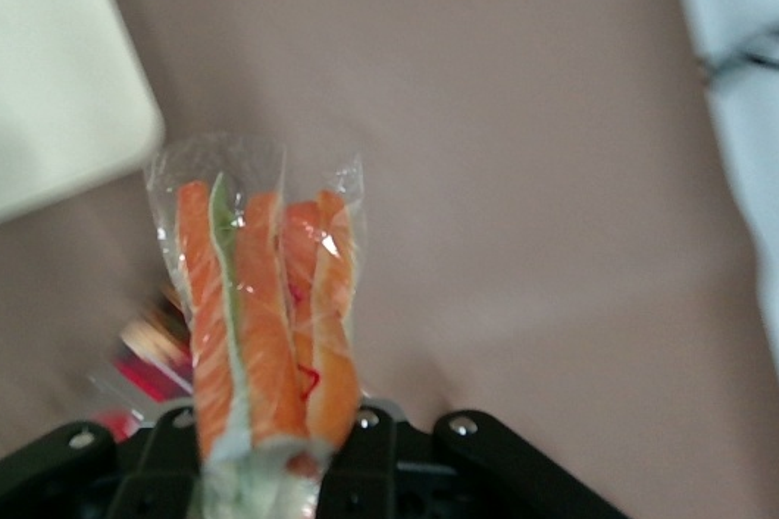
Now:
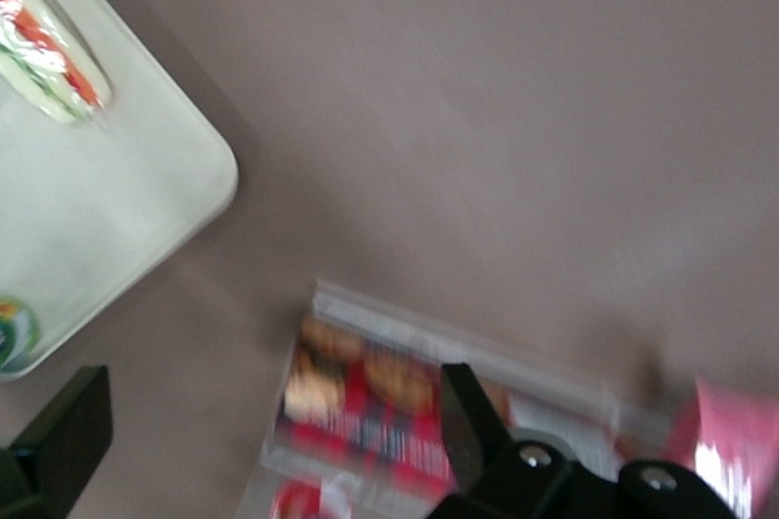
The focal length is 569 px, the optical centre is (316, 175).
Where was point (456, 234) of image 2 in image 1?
hidden
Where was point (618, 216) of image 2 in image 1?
[460, 281]
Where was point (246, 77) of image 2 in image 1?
[194, 61]
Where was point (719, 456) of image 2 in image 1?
hidden
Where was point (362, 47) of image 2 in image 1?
[300, 71]
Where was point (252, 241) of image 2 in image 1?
[151, 203]
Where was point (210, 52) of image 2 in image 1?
[171, 29]
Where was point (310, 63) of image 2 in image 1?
[253, 69]
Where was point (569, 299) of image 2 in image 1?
[401, 336]
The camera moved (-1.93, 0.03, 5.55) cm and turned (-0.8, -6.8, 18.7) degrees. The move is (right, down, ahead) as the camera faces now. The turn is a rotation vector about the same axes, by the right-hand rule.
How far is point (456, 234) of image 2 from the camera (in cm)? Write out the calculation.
Match in image 1: hidden, so can't triangulate
Estimated depth ≈ 41.6 cm
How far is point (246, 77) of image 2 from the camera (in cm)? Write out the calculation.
Match in image 1: (194, 61)
Lens distortion: small
Without the rotation = (194, 61) rotated by (0.8, 6.8, -18.7) degrees = (231, 89)
Shift in x = 231 − 246 = -15 px
Pixels from centre = 231 − 316 = -85 px
Depth = (focal length × move right − pixels from centre × move ahead) / shift = (569 × (-1.93) − (-85) × 5.55) / (-15) = (-1098.17 − (-471.75)) / (-15) = -626.42 / (-15) = 41.8 cm
